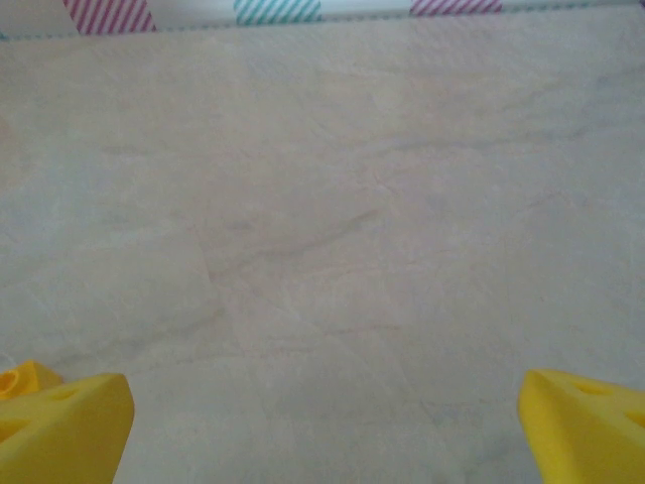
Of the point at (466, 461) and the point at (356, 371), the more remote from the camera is the point at (356, 371).
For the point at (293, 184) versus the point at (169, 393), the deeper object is the point at (293, 184).
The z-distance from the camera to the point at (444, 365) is 163 millimeters.
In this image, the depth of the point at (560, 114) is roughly 262 millimeters.
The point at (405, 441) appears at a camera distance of 146 millimeters.
